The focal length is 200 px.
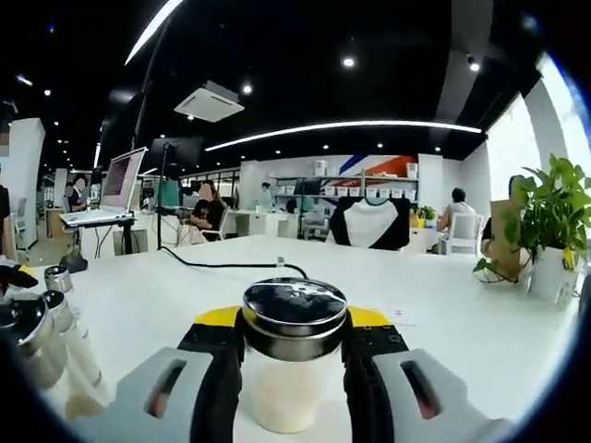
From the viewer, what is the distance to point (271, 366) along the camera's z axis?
16.1 cm

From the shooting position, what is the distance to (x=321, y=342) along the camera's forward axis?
7.7 cm

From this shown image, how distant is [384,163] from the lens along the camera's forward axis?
14.528 ft

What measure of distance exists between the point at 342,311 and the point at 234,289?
12.50 inches

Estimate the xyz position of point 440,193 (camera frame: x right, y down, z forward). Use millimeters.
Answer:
(3460, -655, 3585)

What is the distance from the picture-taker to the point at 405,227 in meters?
0.783

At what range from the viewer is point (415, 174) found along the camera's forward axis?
12.728 ft

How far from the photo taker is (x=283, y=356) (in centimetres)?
7.7

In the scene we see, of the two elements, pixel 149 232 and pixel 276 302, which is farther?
pixel 149 232

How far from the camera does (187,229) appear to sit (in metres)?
2.044

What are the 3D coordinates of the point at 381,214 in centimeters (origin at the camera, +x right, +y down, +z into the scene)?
(44.5, -3.4, 91.0)

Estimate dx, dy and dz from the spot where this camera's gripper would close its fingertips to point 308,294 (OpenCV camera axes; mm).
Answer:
(-3, -17, -32)

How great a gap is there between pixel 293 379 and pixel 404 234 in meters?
0.814

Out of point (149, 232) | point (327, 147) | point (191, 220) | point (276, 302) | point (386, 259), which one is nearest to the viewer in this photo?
point (276, 302)

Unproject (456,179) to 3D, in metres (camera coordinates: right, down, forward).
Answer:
(3.927, -1.005, 3.390)

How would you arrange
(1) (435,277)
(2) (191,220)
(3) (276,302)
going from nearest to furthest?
(3) (276,302) → (1) (435,277) → (2) (191,220)

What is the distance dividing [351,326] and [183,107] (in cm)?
349.6

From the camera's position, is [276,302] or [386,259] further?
[386,259]

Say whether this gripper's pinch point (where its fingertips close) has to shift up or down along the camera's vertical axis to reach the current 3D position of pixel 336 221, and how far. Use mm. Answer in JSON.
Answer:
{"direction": "up", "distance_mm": 57}

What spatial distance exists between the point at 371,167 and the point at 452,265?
15.114 ft

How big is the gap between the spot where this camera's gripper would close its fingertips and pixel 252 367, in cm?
11.4

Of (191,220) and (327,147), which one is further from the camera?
(327,147)

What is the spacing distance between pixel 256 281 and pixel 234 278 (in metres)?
0.052

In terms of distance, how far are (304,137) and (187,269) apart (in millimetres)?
4970

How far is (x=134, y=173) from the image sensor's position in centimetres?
48.6

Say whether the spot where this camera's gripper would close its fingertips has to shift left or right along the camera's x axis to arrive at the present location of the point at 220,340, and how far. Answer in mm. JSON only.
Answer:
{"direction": "left", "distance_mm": 42}

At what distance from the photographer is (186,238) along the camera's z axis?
79.19 inches
